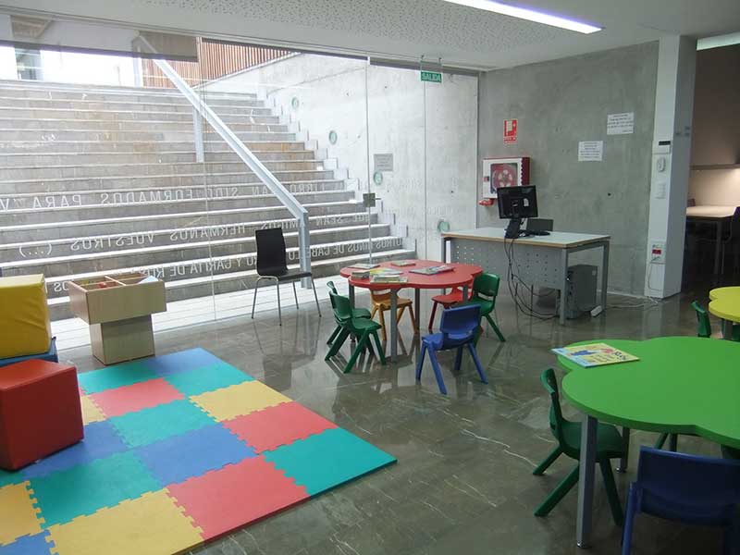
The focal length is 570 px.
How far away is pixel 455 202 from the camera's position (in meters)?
9.34

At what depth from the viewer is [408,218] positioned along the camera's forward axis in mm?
9086

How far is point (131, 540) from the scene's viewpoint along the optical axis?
2.76 metres

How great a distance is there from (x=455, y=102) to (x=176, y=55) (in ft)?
14.8

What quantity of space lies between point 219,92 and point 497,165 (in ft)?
13.8

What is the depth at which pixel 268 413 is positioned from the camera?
416 cm

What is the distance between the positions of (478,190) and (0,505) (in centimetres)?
764

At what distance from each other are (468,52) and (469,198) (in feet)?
8.33

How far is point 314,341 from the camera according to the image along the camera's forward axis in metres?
5.96

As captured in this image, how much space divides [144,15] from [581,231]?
5.93 metres

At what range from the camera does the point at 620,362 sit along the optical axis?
9.36ft

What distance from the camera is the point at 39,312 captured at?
13.0ft

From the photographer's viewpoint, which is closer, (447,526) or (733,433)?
(733,433)

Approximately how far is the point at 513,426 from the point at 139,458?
243 centimetres

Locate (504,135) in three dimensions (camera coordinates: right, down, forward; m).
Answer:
(2.04, -2.15, 8.68)

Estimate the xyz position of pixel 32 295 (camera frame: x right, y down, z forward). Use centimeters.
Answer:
(-231, 12, 392)

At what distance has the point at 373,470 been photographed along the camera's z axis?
335cm

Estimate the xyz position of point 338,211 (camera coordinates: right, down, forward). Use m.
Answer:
(-0.48, -0.99, 8.55)

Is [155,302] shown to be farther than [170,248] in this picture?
No

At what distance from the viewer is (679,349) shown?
3.05 m

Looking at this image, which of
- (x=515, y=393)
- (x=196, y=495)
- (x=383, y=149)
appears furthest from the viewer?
(x=383, y=149)

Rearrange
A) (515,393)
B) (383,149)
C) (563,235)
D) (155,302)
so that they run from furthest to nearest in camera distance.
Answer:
(383,149)
(563,235)
(155,302)
(515,393)

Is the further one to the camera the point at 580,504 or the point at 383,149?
the point at 383,149
